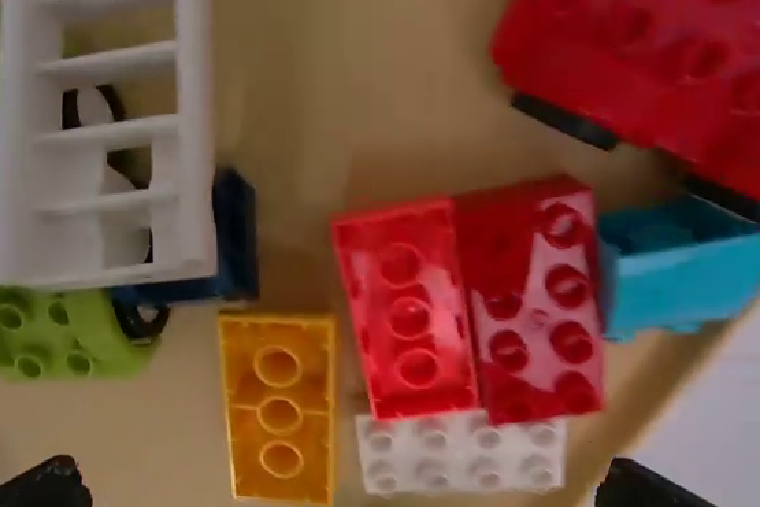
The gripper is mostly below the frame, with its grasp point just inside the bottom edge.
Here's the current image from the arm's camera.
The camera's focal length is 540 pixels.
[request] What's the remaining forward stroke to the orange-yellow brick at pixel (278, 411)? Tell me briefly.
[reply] 5.9 cm or so.
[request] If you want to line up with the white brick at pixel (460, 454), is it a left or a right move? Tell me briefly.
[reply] Right, I think.
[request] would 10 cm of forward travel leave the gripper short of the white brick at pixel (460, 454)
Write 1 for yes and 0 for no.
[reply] 0
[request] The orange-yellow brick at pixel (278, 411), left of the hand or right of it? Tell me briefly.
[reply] Left, no doubt.
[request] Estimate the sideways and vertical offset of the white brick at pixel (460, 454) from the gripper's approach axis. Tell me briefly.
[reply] Move the gripper 3.9 cm right and 5.0 cm down.
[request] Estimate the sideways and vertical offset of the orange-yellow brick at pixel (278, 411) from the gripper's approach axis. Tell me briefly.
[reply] Go 1.8 cm left and 3.0 cm down.
